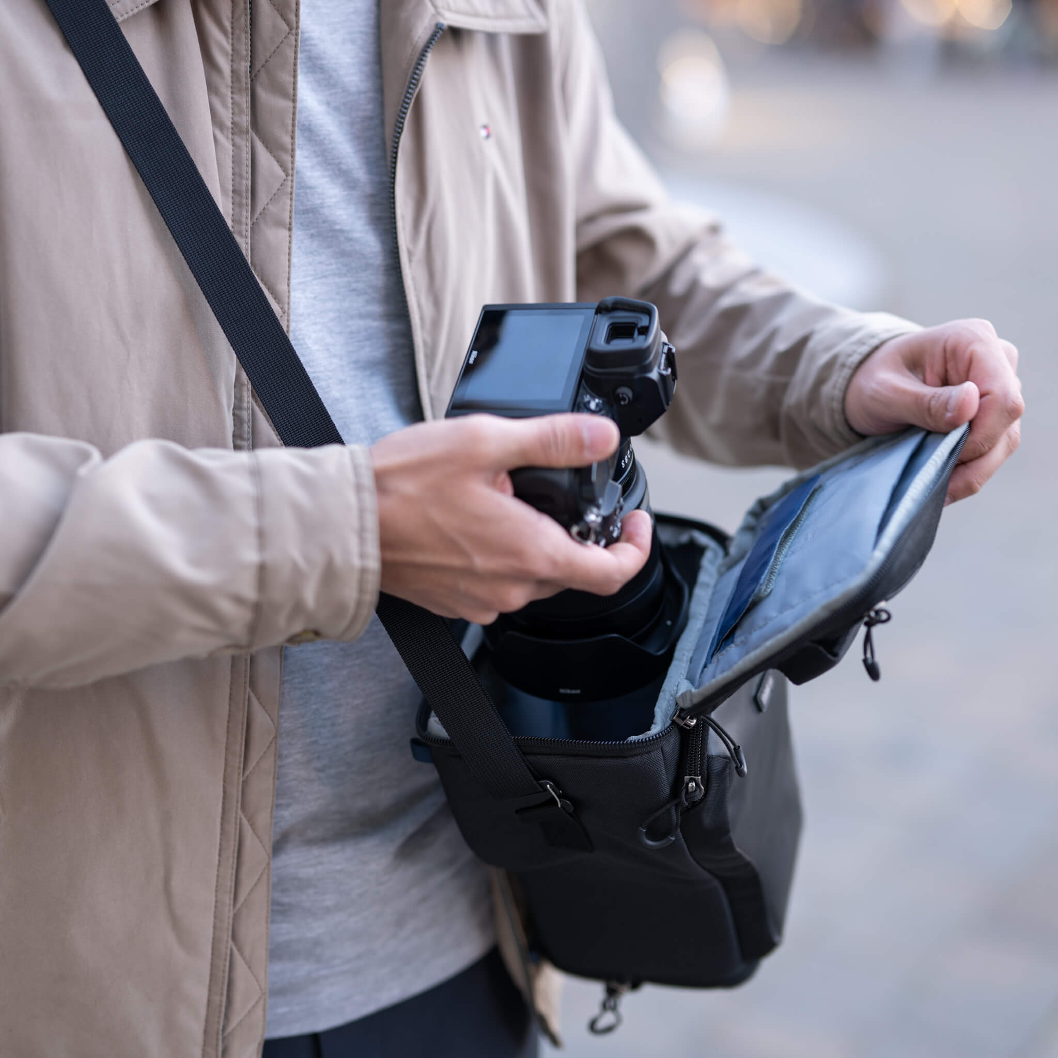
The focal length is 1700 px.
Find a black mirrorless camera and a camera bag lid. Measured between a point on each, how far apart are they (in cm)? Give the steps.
Black mirrorless camera: pixel (584, 503), depth ≈ 92.7 cm
Camera bag lid: pixel (818, 563), depth ≈ 93.3 cm
Difference in the image plane ≈ 13.3 cm
Depth difference = 93.3 - 92.7 = 0.6 cm
Total distance = sqrt(difference in the image plane^2 + depth difference^2) = sqrt(13.3^2 + 0.6^2) = 13.3 cm
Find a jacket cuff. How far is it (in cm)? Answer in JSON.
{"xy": [316, 544], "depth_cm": 89.1}
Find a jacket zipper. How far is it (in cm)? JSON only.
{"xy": [400, 133], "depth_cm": 106.6}
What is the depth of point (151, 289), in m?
0.968
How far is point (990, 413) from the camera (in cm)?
103.9
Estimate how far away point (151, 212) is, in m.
0.967
